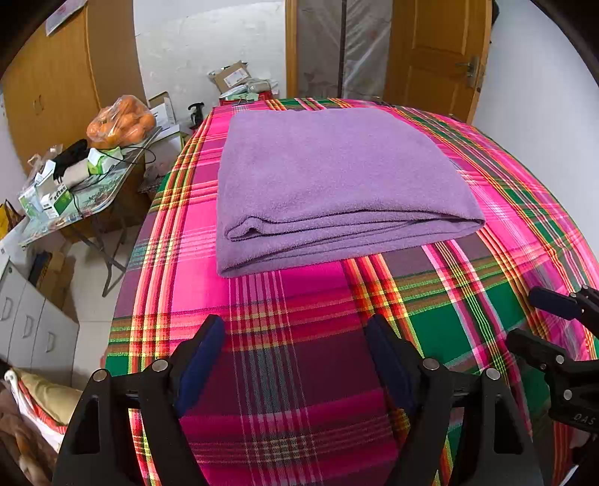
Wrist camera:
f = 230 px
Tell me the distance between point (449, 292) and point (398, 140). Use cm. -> 13.9 cm.
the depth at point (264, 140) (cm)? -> 17.1 cm.
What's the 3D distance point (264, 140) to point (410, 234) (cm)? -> 13.6 cm.
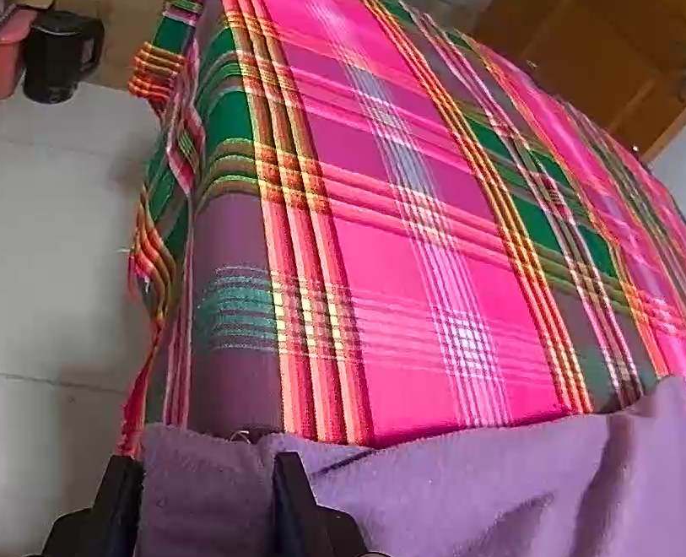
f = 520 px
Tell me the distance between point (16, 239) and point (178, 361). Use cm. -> 90.1 cm.
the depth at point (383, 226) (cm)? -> 22.4 cm.
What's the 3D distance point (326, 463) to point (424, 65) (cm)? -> 35.0 cm.
